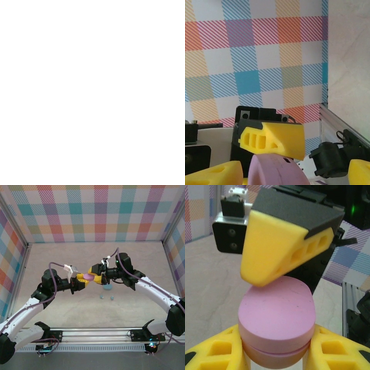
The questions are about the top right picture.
Input: Looking at this frame, how far are the fingertips from the case at x=279, y=182?
Output: It measures 1.3 centimeters.
